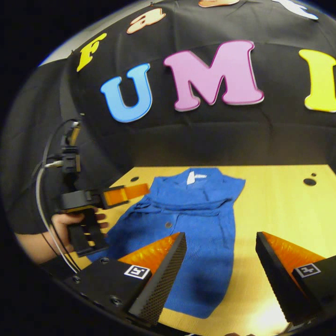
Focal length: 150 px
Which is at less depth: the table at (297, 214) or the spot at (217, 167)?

table at (297, 214)

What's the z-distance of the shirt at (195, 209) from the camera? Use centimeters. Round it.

44

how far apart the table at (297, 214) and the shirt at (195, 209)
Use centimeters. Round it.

31

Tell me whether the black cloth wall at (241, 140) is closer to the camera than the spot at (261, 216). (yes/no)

No.

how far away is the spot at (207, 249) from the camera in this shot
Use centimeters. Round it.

30

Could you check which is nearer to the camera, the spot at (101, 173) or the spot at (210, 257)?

spot at (210, 257)

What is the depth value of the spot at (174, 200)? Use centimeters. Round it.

53

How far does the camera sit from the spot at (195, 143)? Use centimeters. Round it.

67

